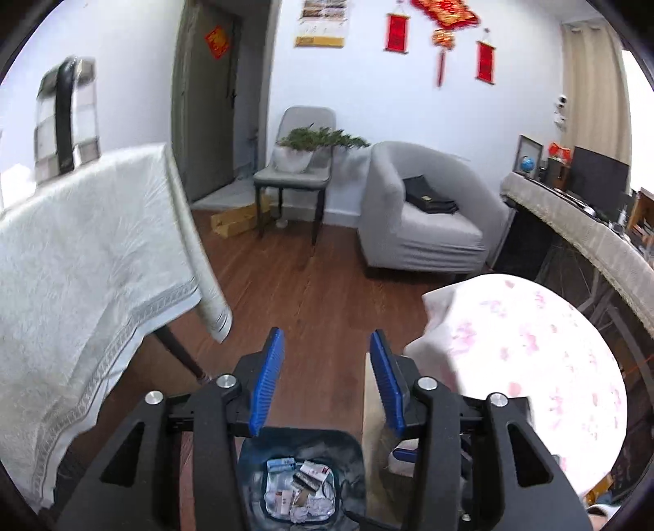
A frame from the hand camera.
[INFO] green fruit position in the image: not visible
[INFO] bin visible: yes
